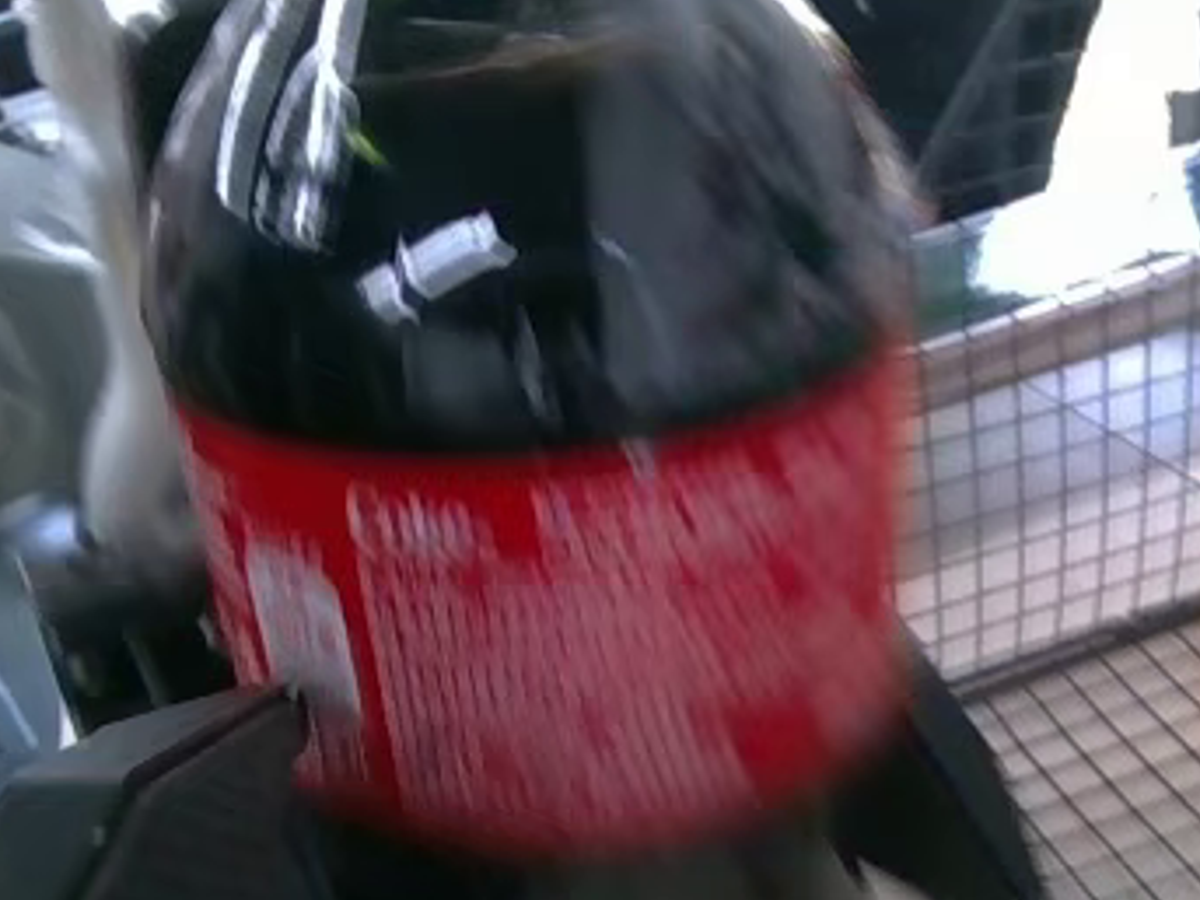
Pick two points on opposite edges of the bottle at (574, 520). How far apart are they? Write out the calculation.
Real size ~ 5.3 cm
Opposite edges: (204, 520), (893, 520)
Size in pixels = 893 - 204 = 689 px
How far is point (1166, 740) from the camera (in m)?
0.360
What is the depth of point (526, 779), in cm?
10.4
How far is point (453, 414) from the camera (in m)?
0.094
